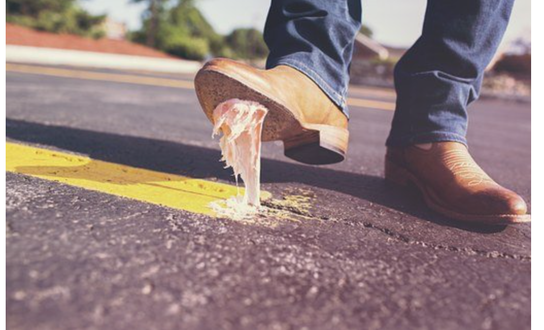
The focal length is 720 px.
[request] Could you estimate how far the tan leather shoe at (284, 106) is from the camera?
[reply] I'd estimate 112.0 centimetres.
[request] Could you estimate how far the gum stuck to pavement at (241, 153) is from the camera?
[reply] I'd estimate 114.6 centimetres.
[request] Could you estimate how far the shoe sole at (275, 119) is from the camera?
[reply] I'd estimate 114.8 centimetres.
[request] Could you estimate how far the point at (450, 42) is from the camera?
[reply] I'd estimate 126.2 centimetres.
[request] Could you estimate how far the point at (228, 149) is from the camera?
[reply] I'd estimate 114.0 centimetres.
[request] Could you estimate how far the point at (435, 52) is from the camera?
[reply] I'd estimate 128.8 centimetres.
